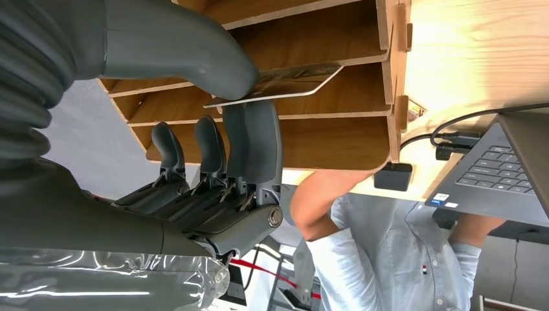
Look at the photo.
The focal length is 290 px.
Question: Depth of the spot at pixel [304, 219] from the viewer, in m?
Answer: roughly 0.495 metres

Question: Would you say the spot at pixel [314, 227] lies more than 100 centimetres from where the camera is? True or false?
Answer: false

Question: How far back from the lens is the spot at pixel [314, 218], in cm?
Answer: roughly 49.2 centimetres

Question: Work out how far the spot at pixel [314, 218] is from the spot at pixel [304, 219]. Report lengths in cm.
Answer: roughly 1.8 centimetres

